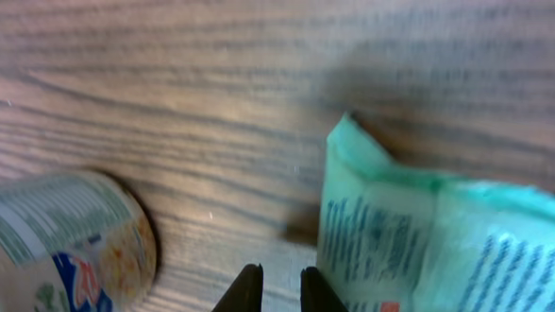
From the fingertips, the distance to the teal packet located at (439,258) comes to 5 centimetres.
